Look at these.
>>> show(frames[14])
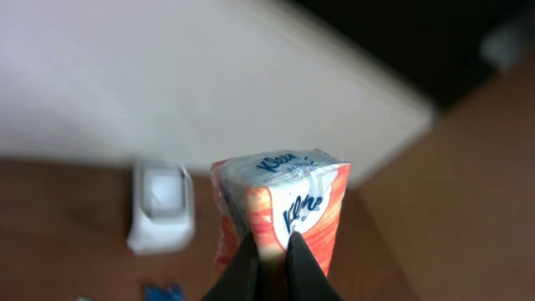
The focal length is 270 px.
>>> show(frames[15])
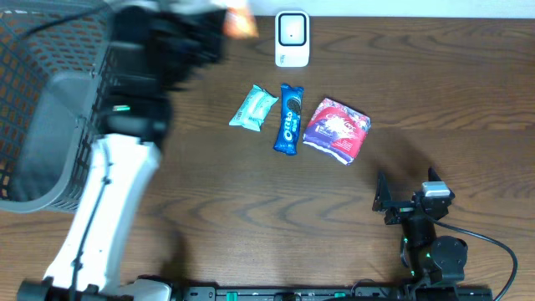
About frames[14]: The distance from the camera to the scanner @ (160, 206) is 42.2cm.
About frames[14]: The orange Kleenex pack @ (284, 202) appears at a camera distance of 8.4cm.
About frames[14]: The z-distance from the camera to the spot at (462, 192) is 74.8cm.
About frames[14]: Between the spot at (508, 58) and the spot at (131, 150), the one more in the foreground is the spot at (131, 150).
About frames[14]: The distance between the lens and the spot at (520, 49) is 65.8cm.
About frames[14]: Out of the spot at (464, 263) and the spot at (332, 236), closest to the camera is the spot at (332, 236).
